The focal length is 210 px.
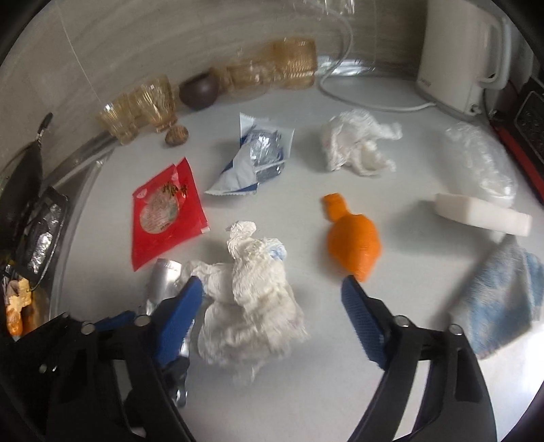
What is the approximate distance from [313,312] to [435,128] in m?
0.31

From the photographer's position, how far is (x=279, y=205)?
18.3 cm

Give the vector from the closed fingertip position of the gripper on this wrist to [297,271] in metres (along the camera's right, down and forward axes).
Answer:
(0.018, -0.002, 0.021)

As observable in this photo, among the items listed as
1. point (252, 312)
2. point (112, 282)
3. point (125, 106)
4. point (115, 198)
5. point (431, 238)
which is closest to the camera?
point (252, 312)

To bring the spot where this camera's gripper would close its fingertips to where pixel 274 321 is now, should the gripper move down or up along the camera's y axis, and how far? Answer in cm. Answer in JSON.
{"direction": "down", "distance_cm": 2.0}

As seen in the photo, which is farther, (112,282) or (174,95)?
(174,95)

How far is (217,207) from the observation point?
19.4 cm

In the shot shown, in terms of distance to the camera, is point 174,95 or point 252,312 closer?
point 252,312

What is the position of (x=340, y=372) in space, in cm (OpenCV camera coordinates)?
(4.6, 9.8, 10.7)

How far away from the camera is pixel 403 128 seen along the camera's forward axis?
0.723ft

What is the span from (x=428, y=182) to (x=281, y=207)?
6.22 inches

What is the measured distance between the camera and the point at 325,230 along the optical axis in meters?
0.16

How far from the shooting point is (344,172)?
0.19 m

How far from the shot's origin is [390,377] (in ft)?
0.14

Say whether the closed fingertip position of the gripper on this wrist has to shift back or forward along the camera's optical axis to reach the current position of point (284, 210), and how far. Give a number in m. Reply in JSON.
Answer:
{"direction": "forward", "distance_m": 0.050}

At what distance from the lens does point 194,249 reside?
0.569ft

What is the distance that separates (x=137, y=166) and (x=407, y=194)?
356 mm

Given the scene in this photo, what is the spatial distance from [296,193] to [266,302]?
10.4cm

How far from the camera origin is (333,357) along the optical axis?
0.372 ft

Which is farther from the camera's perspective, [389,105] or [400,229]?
[389,105]

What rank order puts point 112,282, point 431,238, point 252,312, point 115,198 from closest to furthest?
point 252,312 → point 431,238 → point 112,282 → point 115,198

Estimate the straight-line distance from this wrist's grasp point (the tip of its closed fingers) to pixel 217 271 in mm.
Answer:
37

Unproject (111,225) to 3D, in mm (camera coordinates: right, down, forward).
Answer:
(-205, 3, 211)

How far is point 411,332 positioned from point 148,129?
466 mm

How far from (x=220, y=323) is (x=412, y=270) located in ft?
0.48

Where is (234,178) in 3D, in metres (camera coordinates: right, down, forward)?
(-0.031, -0.039, 0.174)

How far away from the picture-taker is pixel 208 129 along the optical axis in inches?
10.91
